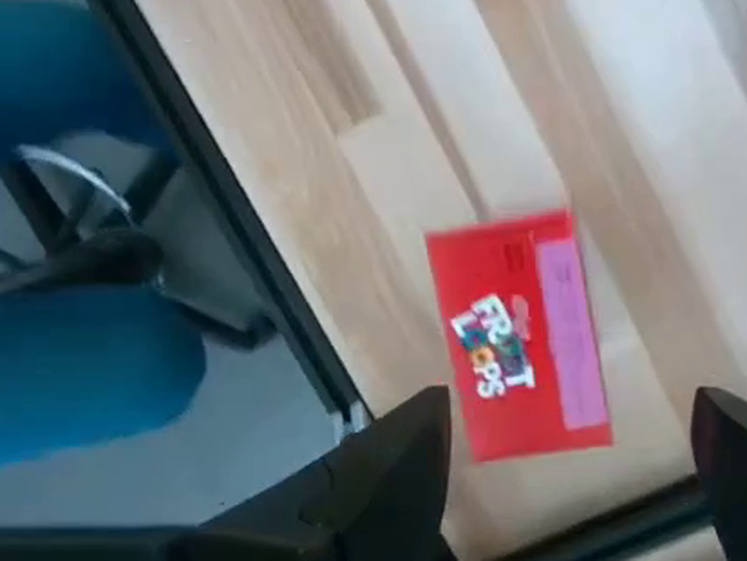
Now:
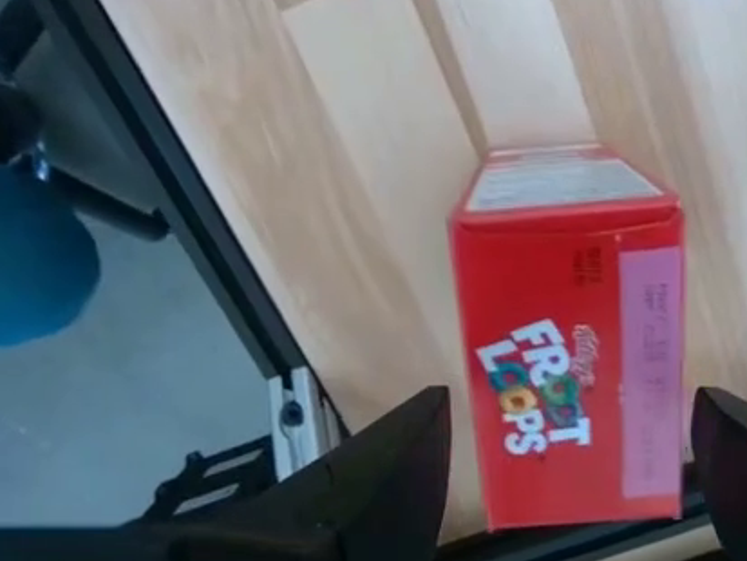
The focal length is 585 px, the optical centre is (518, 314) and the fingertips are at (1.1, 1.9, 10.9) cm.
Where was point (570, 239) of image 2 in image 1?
[500, 238]
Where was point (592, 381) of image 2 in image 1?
[530, 337]
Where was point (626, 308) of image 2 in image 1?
[544, 282]
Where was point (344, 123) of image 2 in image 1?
[382, 209]
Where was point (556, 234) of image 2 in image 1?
[490, 236]
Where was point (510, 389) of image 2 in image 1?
[476, 348]
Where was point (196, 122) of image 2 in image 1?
[281, 222]
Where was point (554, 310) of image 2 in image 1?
[496, 287]
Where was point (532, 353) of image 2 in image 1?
[487, 321]
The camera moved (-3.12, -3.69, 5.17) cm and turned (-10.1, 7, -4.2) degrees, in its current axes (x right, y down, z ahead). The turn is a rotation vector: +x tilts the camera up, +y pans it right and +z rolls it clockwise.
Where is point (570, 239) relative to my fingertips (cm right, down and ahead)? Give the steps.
Match in image 1: (500, 238)
Lens distortion: small
With the camera's turn undone = (500, 238) rotated by (10.1, -7, 4.2) degrees = (435, 124)
Shift in x = 435 − 570 = -135 px
Pixels from centre = 435 − 518 = -83 px
Depth = (focal length × move right − pixels from centre × move ahead) ÷ shift = (585 × (-3.12) − (-83) × 5.17) ÷ (-135) = (-1825.2 − (-429.11)) ÷ (-135) = -1396.09 ÷ (-135) = 10.3 cm
Right of the camera = (x − centre x) × depth ÷ focal length = (570 − 518) × 10.3 ÷ 585 = 0.9 cm
Down from the camera = (y − centre y) × depth ÷ focal length = (239 − 314) × 10.3 ÷ 585 = -1.3 cm
From the fingertips = (right, down, depth) − fingertips = (0.9, -1.3, 10.3) − (1.1, 1.9, 10.9) = (-0.2, -3.2, -0.6) cm
Would closing now pinch that exact spot? no
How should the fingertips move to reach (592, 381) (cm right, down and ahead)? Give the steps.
Match in image 1: (530, 337)
Lens distortion: small
With the camera's turn undone = (530, 337) rotated by (10.1, -7, 4.2) degrees = (460, 231)
Shift in y = 231 − 381 = -150 px
Pixels from centre = 231 − 314 = -83 px
Depth = (focal length × move down − pixels from centre × move ahead) ÷ shift = (585 × (-3.69) − (-83) × 5.17) ÷ (-150) = (-2158.65 − (-429.11)) ÷ (-150) = -1729.54 ÷ (-150) = 11.5 cm
Right of the camera = (x − centre x) × depth ÷ focal length = (592 − 518) × 11.5 ÷ 585 = 1.5 cm
Down from the camera = (y − centre y) × depth ÷ focal length = (381 − 314) × 11.5 ÷ 585 = 1.3 cm
From the fingertips = (right, down, depth) − fingertips = (1.5, 1.3, 11.5) − (1.1, 1.9, 10.9) = (0.4, -0.6, 0.6) cm
Would closing now pinch that exact spot? maybe
